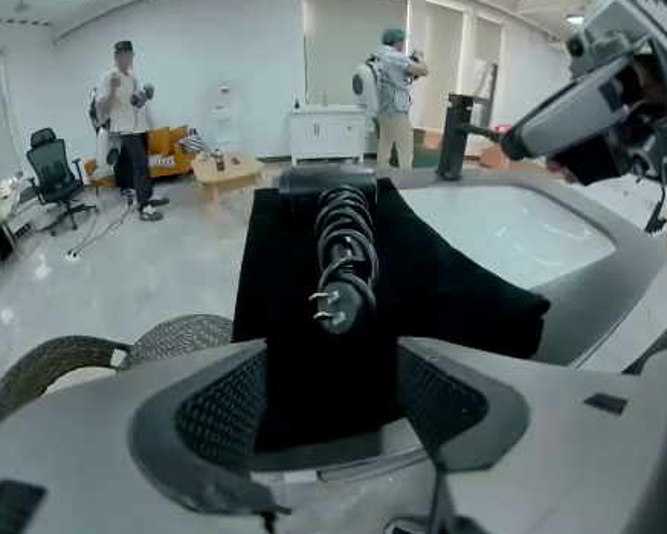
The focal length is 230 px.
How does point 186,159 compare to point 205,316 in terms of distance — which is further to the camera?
point 186,159

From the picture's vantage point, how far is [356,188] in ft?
0.80

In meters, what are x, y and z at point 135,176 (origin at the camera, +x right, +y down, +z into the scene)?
(-1.957, -0.820, 1.726)

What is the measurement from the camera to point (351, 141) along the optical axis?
287.1 cm

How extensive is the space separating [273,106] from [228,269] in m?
2.63

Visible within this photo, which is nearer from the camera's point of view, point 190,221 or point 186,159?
point 190,221

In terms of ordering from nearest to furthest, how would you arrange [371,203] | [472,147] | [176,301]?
1. [371,203]
2. [176,301]
3. [472,147]

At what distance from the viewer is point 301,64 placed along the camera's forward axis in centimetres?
243.9

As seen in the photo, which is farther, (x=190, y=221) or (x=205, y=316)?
(x=190, y=221)

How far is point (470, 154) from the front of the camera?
133.93 inches

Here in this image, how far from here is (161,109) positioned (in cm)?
238.7

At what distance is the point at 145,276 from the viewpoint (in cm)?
133.2

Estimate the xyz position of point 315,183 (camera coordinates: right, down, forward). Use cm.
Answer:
(-2.0, -8.8, 23.4)

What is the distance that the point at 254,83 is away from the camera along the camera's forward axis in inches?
97.52

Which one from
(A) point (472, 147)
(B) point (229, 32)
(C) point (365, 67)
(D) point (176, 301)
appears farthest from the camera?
(A) point (472, 147)

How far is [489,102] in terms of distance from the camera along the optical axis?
10.452 feet

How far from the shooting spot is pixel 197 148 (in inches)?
106.50

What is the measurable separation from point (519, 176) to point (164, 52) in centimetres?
414.2

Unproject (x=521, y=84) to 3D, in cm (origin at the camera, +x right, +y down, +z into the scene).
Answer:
(371.6, -341.1, 284.7)

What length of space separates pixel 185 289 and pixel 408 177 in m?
1.39

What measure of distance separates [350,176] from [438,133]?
370.8 centimetres

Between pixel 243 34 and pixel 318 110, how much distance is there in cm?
155.2

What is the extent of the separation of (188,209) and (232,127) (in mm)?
1480
